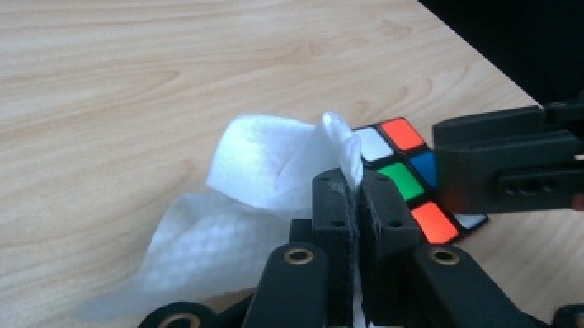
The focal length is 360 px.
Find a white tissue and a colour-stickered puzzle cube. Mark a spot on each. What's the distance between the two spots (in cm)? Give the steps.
White tissue: at (223, 228), depth ≈ 11.7 cm
Colour-stickered puzzle cube: at (398, 154), depth ≈ 13.6 cm
Gap across the image ≈ 6.7 cm
Depth gap = 13.6 - 11.7 = 1.9 cm
Distance = √(gap across the image² + depth gap²) = √(6.7² + 1.9²) = 7.0 cm
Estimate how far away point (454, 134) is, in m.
0.139
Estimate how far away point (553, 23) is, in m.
0.781
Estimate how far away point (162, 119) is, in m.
0.182
